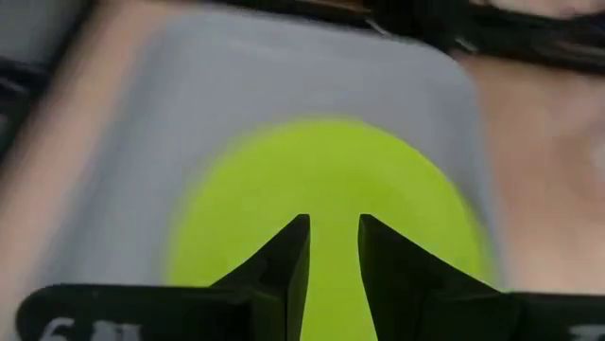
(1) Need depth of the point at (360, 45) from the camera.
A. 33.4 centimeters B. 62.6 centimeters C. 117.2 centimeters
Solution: A
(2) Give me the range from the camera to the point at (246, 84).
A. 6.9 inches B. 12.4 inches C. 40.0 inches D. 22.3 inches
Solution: B
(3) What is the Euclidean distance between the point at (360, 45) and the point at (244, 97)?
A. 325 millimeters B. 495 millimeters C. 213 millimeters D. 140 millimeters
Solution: D
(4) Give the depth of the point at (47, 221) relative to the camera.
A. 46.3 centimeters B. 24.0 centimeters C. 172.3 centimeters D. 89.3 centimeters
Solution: B
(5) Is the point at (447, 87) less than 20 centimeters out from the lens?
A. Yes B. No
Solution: B
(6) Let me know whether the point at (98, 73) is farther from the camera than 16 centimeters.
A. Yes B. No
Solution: A
